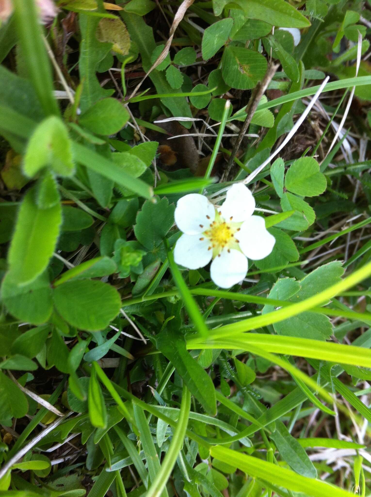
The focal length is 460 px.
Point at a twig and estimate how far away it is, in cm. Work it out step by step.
Pixel: (251, 111)
Endpoints: (223, 177), (271, 63)
Apparent size = √((271 − 223)² + (177 − 63)²) = 124 px
Actual size ≈ 2.5 cm
Distance = focal length × actual size / apparent size = 460 × 2.5 / 124 = 9.3 cm
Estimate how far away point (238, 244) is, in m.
0.093
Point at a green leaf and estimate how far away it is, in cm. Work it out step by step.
Pixel: (155, 76)
Endpoints: (124, 10), (187, 128)
Apparent size = √((187 − 124)² + (128 − 10)²) = 134 px
Actual size ≈ 3.1 cm
Distance = focal length × actual size / apparent size = 460 × 3.1 / 134 = 10.6 cm
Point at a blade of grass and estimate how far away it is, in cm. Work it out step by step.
Pixel: (110, 170)
Endpoints: (72, 148), (152, 195)
Apparent size = √((152 − 72)² + (195 − 148)²) = 93 px
Actual size ≈ 1.5 cm
Distance = focal length × actual size / apparent size = 460 × 1.5 / 93 = 7.4 cm
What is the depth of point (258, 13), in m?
0.102
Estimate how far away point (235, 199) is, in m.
0.091
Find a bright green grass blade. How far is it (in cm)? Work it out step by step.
Pixel: (187, 296)
Endpoints: (165, 240), (204, 338)
Apparent size = √((204 − 165)² + (338 − 240)²) = 105 px
Actual size ≈ 1.8 cm
Distance = focal length × actual size / apparent size = 460 × 1.8 / 105 = 7.9 cm
